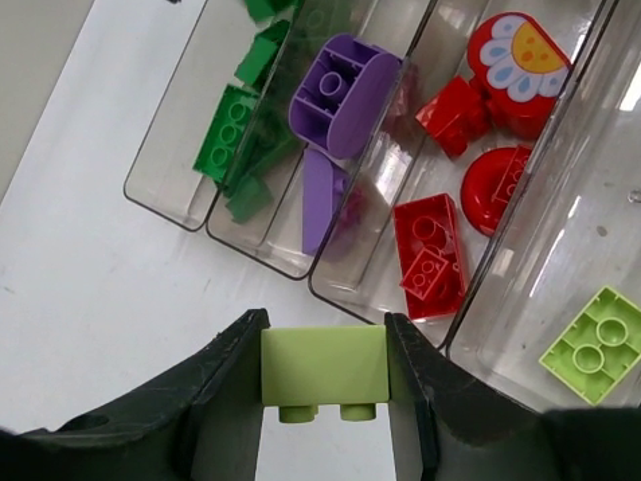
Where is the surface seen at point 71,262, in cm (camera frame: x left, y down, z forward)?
(20.9, 1.9, 45.0)

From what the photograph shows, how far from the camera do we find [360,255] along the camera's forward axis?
0.309m

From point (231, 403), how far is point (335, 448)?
8.96 inches

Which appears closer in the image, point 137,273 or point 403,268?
point 403,268

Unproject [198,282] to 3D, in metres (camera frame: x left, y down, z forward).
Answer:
(0.087, 0.031, 0.381)

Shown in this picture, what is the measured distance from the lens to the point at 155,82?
17.61 inches

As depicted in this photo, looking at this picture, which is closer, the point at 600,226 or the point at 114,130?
the point at 600,226

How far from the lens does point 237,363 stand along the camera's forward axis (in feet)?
0.346

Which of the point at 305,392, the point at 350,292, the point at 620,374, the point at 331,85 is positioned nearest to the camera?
the point at 305,392

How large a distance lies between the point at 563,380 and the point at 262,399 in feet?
0.545

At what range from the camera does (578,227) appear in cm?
26.8

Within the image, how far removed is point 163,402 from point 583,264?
9.49 inches

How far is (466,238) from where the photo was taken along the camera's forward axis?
29.2 centimetres

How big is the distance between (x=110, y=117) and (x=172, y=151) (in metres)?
0.130

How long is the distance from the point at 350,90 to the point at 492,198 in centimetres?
9.5

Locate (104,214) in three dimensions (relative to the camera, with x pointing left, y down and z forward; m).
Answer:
(0.178, -0.021, 0.443)

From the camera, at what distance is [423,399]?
0.268 ft

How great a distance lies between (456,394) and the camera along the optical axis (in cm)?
8.4

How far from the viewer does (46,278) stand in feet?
1.514

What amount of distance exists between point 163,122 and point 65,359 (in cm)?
21.6

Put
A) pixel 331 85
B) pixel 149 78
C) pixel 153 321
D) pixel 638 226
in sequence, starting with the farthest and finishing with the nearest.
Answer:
1. pixel 149 78
2. pixel 153 321
3. pixel 331 85
4. pixel 638 226

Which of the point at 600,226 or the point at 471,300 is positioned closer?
the point at 471,300

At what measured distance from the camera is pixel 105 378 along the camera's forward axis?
0.405 metres
